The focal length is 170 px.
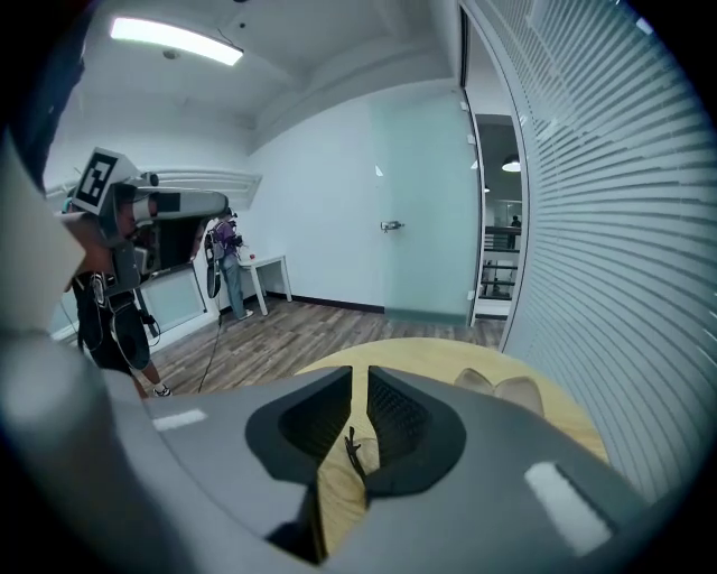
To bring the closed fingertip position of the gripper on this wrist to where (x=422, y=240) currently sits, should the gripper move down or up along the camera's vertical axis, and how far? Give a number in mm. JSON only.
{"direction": "up", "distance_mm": 456}

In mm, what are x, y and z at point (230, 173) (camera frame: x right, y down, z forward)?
(-1673, -1442, 1636)

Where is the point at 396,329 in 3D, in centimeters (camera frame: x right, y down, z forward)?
(37.4, 45.6, 167.7)

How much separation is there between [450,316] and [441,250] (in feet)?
2.250

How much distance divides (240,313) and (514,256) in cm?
340.0

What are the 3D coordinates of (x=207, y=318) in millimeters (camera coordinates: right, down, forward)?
(-2241, 511, 1982)

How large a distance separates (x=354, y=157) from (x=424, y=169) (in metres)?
0.722

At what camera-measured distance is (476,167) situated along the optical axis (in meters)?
1.065

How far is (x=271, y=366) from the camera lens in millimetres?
1284

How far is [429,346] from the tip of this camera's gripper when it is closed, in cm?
34.5

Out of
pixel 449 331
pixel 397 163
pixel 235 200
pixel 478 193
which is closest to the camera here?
pixel 478 193

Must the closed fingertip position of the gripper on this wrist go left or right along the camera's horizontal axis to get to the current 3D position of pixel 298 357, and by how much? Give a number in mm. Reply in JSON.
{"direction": "left", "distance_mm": 533}

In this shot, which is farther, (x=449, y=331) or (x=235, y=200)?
(x=235, y=200)

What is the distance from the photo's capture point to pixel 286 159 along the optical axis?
1808 millimetres

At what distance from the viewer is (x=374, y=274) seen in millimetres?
1832

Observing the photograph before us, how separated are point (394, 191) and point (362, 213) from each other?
1.326 ft

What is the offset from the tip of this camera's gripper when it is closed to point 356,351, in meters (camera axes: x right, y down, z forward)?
(0.001, 0.112, 0.294)

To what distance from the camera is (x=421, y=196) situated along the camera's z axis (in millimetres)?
1344

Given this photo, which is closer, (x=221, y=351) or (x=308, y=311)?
(x=221, y=351)

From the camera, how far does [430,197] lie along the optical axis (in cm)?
131.7

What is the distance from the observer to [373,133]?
1.287 meters

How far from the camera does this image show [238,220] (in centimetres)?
227.0

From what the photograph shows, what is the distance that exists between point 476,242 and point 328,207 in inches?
60.88

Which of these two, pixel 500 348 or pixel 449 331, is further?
pixel 449 331

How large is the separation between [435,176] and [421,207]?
0.983ft

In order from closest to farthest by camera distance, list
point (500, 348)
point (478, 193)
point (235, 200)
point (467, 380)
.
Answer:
point (467, 380)
point (500, 348)
point (478, 193)
point (235, 200)

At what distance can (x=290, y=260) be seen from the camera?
228.3 cm
